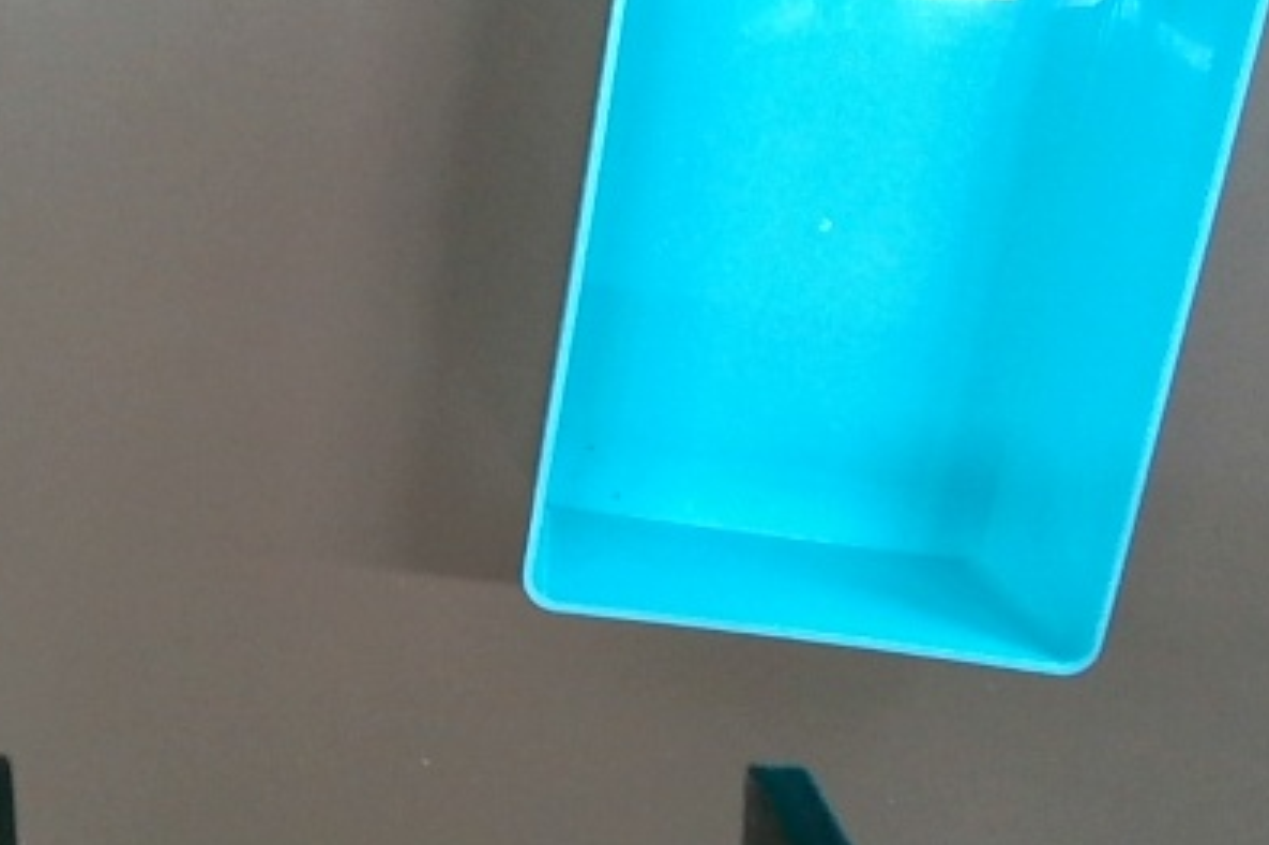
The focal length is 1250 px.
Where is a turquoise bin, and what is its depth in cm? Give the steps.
Pixel: (926, 72)
Endpoints: (587, 185), (1193, 281)
Span in the image = sqrt((1193 - 587)^2 + (281 - 185)^2) = 614 px
Actual span: about 24.9 cm
Depth = focal length * actual span / span in the image = 1250 * 24.9 / 614 = 50.7 cm
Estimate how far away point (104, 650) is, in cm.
61.3
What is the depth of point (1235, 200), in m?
0.573
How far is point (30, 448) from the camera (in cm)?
59.2
